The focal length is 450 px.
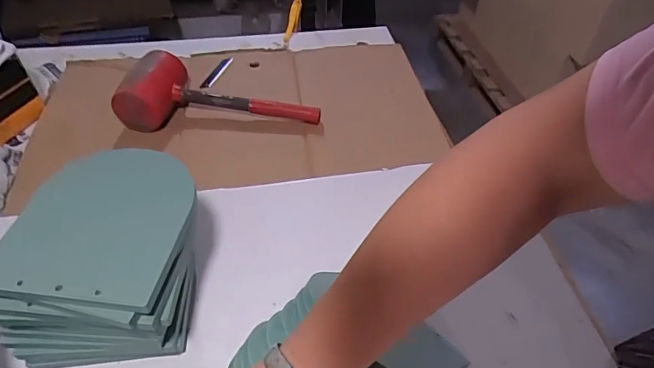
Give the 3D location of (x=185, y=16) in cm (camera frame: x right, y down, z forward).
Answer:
(-60.4, -71.9, 203.4)

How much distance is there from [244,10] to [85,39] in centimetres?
70.5

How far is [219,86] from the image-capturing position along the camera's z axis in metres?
0.919

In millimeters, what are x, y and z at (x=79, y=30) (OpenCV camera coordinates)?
(-849, -524, 1639)

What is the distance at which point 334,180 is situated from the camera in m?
0.637

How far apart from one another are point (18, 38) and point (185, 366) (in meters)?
1.529

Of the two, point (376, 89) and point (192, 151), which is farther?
point (376, 89)

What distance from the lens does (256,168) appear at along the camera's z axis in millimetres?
793

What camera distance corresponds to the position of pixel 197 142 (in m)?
0.756

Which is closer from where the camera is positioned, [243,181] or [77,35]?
[243,181]

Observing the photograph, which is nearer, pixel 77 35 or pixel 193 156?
pixel 193 156

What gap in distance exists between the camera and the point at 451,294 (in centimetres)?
26.9

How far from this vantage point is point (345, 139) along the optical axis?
3.322 ft

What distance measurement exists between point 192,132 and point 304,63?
1.037 ft

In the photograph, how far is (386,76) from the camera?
98.6 centimetres

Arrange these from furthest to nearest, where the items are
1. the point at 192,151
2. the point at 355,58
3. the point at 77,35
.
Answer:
the point at 77,35 > the point at 355,58 > the point at 192,151

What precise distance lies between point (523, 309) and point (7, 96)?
2.602ft

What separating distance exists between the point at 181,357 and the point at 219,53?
65.1 cm

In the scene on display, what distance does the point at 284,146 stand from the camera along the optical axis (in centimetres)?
76.1

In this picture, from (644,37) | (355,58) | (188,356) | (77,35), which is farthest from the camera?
(77,35)

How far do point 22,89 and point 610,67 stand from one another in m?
0.809

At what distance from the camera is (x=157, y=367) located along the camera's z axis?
1.473ft

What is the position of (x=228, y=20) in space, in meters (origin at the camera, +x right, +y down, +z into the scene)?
(-0.429, -0.719, 2.074)
